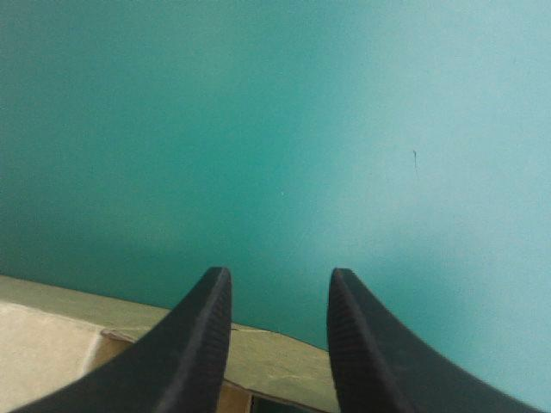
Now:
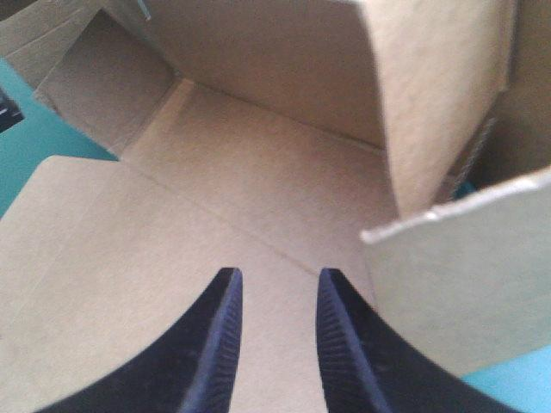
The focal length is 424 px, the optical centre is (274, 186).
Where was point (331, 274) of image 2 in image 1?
on the gripper
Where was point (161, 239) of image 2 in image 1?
out of view
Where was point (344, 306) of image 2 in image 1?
on the gripper
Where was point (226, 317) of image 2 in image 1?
on the gripper
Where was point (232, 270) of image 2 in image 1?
on the gripper
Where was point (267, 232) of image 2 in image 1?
out of view
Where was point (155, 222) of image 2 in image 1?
out of view
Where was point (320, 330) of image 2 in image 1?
on the gripper
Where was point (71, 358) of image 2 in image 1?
out of view
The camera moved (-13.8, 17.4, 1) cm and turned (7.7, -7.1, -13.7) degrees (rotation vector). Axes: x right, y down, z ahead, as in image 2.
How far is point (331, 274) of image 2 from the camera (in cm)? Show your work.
Same point in image 1: it moves with the camera, so can't triangulate
Depth ≈ 11.3 cm
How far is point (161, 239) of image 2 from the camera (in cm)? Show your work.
Same point in image 1: out of view, so can't triangulate
Depth ≈ 34.8 cm
